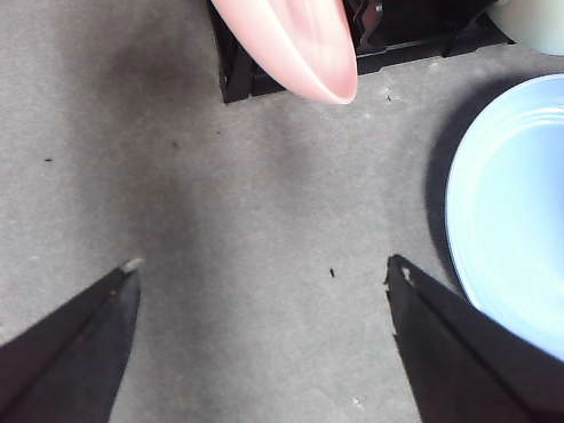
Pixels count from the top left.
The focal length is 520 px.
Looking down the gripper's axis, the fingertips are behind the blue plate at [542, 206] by 20.6 centimeters.
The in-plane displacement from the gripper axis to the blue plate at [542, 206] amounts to 18.3 centimeters right and 8.5 centimeters down.
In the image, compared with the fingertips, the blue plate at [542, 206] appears higher.
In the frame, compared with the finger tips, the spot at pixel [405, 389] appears lower.
